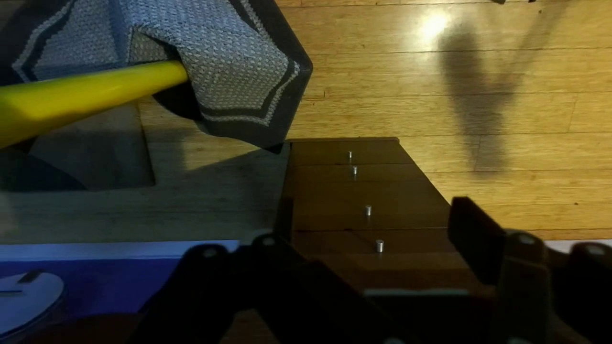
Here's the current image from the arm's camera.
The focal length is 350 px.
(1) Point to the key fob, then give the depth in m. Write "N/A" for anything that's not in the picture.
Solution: N/A
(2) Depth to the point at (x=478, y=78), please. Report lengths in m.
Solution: 1.149 m
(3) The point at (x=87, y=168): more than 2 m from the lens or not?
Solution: no
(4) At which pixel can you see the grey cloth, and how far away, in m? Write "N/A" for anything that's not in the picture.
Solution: (x=234, y=71), 1.006 m
